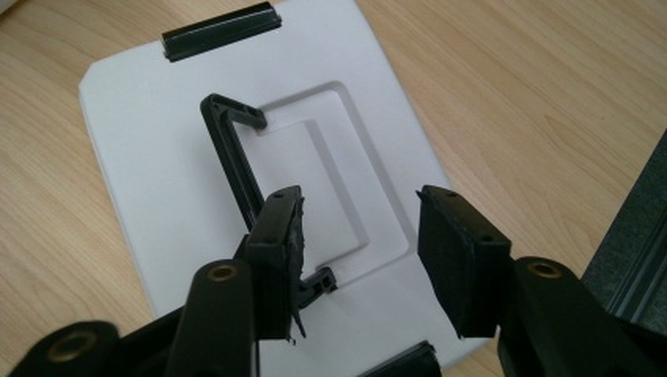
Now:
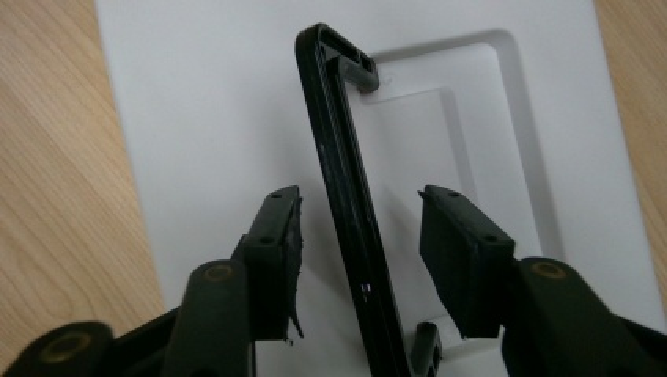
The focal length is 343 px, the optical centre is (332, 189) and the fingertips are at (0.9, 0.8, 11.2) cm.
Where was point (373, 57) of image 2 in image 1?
[260, 107]
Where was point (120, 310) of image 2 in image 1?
[113, 312]
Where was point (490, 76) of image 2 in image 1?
[337, 108]
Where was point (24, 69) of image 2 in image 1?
[31, 153]
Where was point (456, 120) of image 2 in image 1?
[322, 137]
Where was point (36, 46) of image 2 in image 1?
[40, 137]
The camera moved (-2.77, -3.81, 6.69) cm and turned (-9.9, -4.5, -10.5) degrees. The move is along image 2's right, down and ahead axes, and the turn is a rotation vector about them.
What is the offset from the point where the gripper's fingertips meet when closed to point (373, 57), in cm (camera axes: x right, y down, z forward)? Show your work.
Same point in image 1: (260, 107)
Lens distortion: small
With the camera's turn undone = (260, 107) rotated by (9.9, 4.5, 10.5) degrees = (307, 33)
Disparity in x = 307 − 373 = -66 px
Pixels from centre = 307 − 332 = -25 px
Depth = (focal length × move right − pixels from centre × move ahead) ÷ disparity = (343 × (-2.77) − (-25) × 6.69) ÷ (-66) = (-950.11 − (-167.25)) ÷ (-66) = -782.86 ÷ (-66) = 11.9 cm
Right of the camera = (x − centre x) × depth ÷ focal length = (373 − 332) × 11.9 ÷ 343 = 1.4 cm
Down from the camera = (y − centre y) × depth ÷ focal length = (57 − 189) × 11.9 ÷ 343 = -4.6 cm
Offset = (right, down, depth) − fingertips = (1.4, -4.6, 11.9) − (0.9, 0.8, 11.2) = (0.5, -5.4, 0.7) cm
Would closing now pinch that exact spot? no
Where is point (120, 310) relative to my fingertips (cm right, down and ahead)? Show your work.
Same point in image 1: (113, 312)
Lens distortion: small
With the camera's turn undone = (113, 312) rotated by (9.9, 4.5, 10.5) degrees = (144, 209)
Disparity in y = 209 − 310 = -101 px
Pixels from centre = 209 − 189 = 20 px
Depth = (focal length × move down − pixels from centre × move ahead) ÷ disparity = (343 × (-3.81) − 20 × 6.69) ÷ (-101) = (-1306.83 − 133.8) ÷ (-101) = -1440.63 ÷ (-101) = 14.3 cm
Right of the camera = (x − centre x) × depth ÷ focal length = (120 − 332) × 14.3 ÷ 343 = -8.8 cm
Down from the camera = (y − centre y) × depth ÷ focal length = (310 − 189) × 14.3 ÷ 343 = 5.0 cm
Offset = (right, down, depth) − fingertips = (-8.8, 5.0, 14.3) − (0.9, 0.8, 11.2) = (-9.7, 4.2, 3.1) cm
Would closing now pinch that exact spot? no
